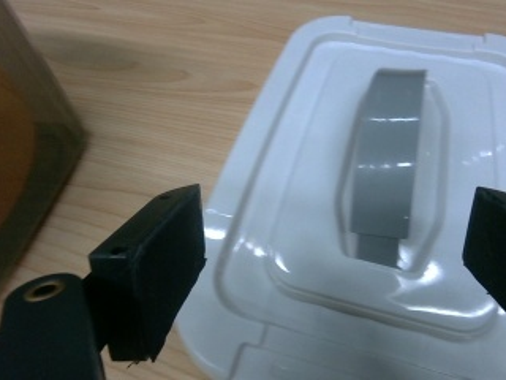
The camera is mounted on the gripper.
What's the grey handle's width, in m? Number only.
0.027
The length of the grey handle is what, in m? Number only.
0.091
